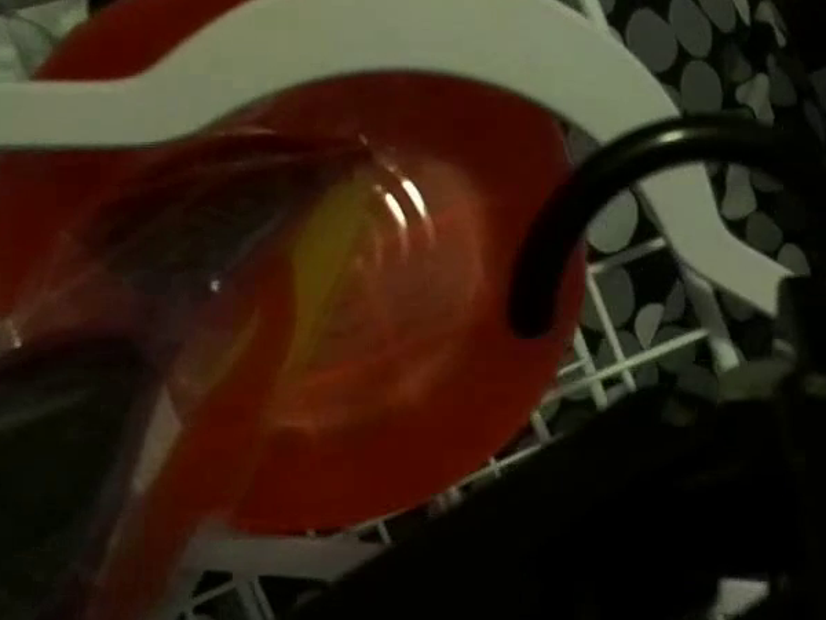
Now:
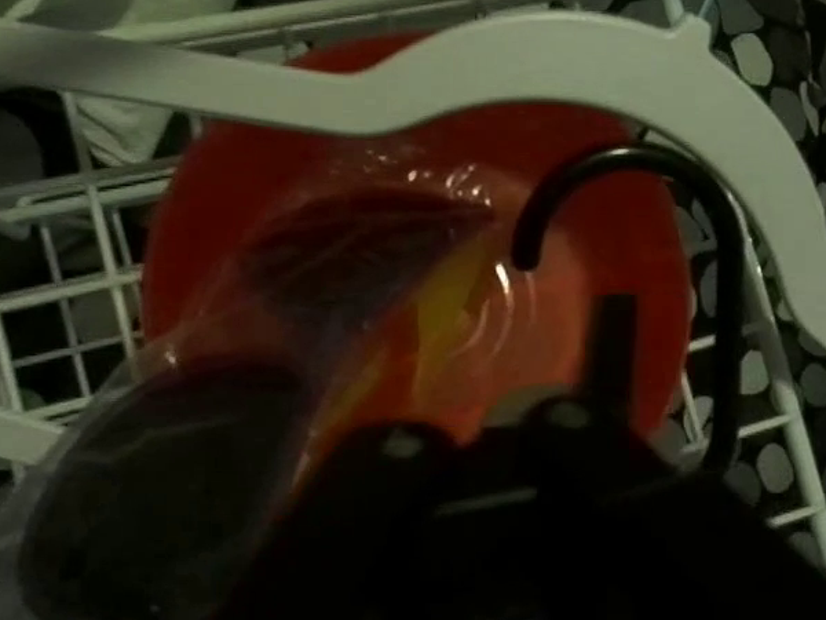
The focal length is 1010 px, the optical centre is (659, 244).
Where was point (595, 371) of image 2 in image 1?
on the gripper
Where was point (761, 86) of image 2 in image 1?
out of view
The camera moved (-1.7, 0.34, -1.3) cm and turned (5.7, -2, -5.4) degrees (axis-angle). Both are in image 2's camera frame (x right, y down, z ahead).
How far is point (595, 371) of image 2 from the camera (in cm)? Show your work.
In image 1: it moves with the camera, so can't triangulate
Estimated depth ≈ 13.5 cm
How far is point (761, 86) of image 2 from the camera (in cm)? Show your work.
In image 1: out of view, so can't triangulate
Estimated depth ≈ 72.2 cm
